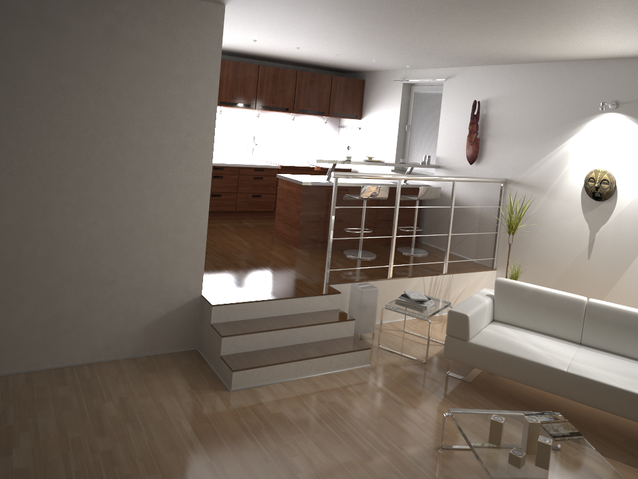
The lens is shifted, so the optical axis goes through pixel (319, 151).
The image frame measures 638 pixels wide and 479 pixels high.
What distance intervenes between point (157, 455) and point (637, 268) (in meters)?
4.26

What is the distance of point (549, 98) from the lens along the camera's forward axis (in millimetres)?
5789

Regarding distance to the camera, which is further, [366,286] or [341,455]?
[366,286]

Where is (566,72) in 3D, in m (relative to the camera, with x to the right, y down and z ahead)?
(2.55, -0.82, 5.62)

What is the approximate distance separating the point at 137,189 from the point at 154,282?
0.75m

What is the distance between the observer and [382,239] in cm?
702

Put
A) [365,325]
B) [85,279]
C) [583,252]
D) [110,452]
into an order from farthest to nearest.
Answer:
[583,252]
[365,325]
[85,279]
[110,452]

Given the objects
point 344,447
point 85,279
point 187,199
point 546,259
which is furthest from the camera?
point 546,259

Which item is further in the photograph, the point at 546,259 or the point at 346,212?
the point at 346,212

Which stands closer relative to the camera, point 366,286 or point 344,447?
point 344,447

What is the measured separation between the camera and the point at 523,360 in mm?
3965

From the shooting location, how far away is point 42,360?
12.8ft

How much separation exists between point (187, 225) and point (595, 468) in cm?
312

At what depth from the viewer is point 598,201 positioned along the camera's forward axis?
17.3ft

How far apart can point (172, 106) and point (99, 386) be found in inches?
80.8

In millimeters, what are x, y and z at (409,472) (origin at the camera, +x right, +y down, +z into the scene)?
(516, 1835, 3129)

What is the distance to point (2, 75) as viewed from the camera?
362 cm

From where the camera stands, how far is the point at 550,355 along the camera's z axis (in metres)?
4.01

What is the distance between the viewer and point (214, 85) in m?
4.36

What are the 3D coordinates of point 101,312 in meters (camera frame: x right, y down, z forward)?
(-1.63, 1.20, 4.09)

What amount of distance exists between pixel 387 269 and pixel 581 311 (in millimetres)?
1996

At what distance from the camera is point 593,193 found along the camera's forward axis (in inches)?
207

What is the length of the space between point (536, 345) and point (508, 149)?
2586 mm
